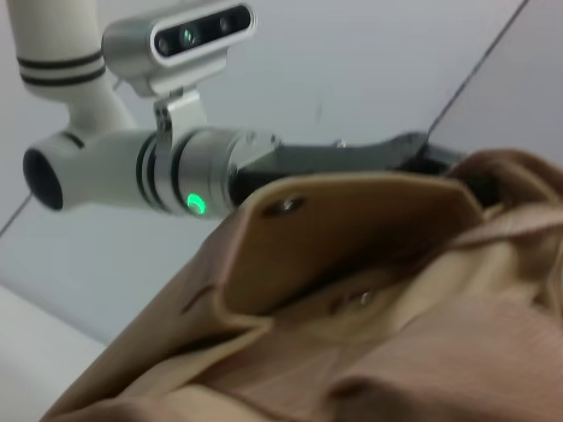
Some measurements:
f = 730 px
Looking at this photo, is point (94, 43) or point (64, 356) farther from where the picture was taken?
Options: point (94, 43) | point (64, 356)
point (64, 356)

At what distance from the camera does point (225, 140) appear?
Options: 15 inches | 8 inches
15 inches

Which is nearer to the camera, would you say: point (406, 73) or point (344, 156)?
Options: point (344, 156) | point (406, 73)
point (344, 156)

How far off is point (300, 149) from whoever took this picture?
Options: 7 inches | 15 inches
15 inches

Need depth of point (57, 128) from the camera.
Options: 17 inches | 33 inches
33 inches

